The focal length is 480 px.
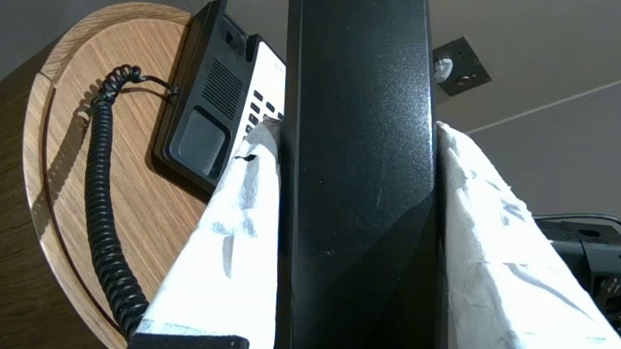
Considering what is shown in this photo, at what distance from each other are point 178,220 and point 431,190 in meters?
0.38

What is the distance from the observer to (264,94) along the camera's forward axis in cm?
54.3

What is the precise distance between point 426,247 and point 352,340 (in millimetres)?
24

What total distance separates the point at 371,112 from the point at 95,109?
1.151 ft

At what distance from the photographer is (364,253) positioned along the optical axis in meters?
0.10

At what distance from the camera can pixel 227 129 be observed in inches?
19.08

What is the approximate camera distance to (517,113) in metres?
1.03

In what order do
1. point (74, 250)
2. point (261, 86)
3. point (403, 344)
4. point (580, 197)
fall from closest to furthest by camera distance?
point (403, 344)
point (74, 250)
point (261, 86)
point (580, 197)

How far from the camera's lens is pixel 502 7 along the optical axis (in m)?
0.71

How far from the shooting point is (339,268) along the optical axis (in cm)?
9.7

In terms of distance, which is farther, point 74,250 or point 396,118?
point 74,250

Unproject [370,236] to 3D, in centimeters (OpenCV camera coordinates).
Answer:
(1.3, 1.3, 9.8)

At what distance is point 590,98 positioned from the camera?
3.089 ft

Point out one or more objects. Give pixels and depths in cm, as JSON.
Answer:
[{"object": "phone handset", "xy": [356, 109], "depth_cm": 10.5}]

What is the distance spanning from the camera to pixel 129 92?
1.440 feet

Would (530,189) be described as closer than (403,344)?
No

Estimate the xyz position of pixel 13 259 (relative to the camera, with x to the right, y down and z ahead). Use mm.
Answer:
(-210, 60, 344)

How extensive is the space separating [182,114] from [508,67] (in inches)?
25.56
